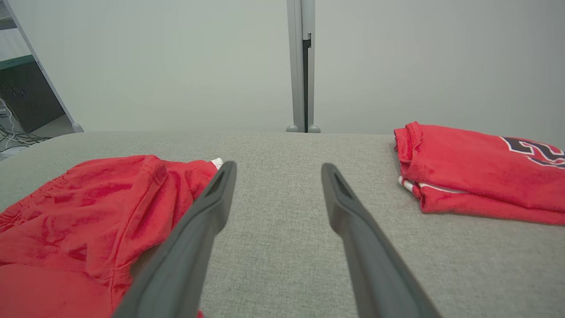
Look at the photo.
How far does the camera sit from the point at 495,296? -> 14.6 cm
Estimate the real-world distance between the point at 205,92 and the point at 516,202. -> 74.6 cm
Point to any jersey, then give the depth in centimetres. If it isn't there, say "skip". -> 476,172, 22.6 cm
